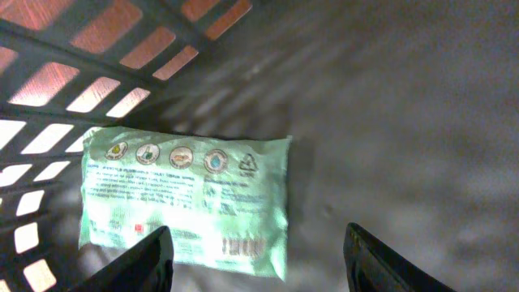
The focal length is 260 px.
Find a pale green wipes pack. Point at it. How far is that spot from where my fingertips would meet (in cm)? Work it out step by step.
Where the fingertips would meet: pixel (257, 239), depth: about 9.5 cm
Pale green wipes pack: pixel (199, 185), depth: about 13.9 cm
Ahead = object depth - fingertip depth = 13.9 - 9.5 = 4.4 cm
Right of the fingertips: about -3.1 cm
Down from the fingertips: about -1.3 cm
Total distance = sqrt(ahead^2 + right^2 + down^2) = sqrt(4.4^2 + (-3.1)^2 + (-1.3)^2) = 5.5 cm
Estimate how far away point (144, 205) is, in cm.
14.4
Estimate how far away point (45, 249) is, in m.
0.180
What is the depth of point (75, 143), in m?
0.153
